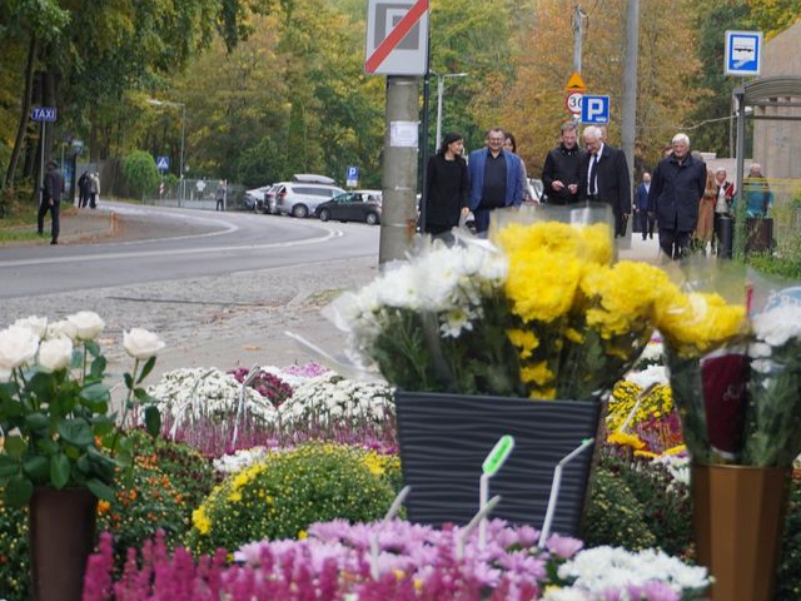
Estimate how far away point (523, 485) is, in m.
3.355
